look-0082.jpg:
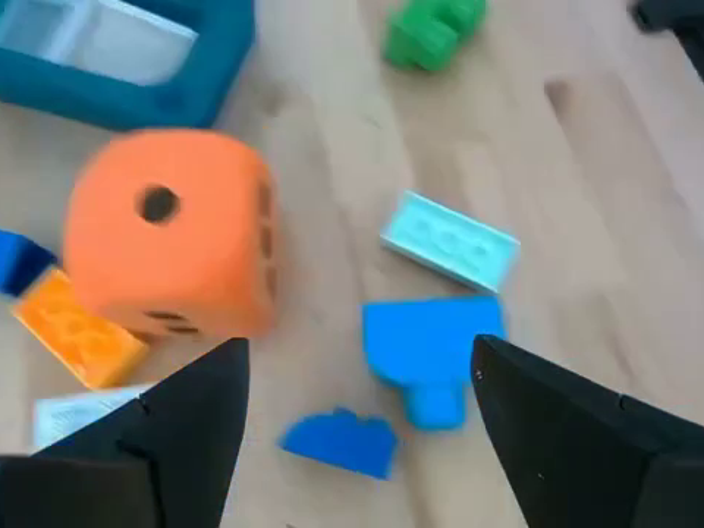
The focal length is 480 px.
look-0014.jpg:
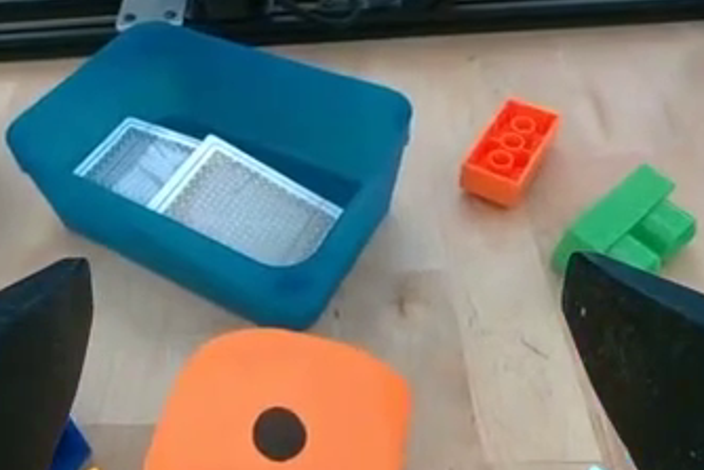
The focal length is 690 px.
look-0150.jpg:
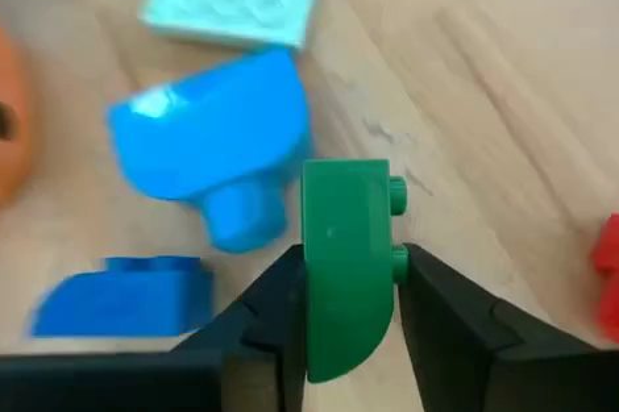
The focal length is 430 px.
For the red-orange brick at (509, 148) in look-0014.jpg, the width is 4 centimetres.
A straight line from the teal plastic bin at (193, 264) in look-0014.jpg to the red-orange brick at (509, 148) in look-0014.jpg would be 19 centimetres long.
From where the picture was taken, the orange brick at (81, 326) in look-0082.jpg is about 24 centimetres away.
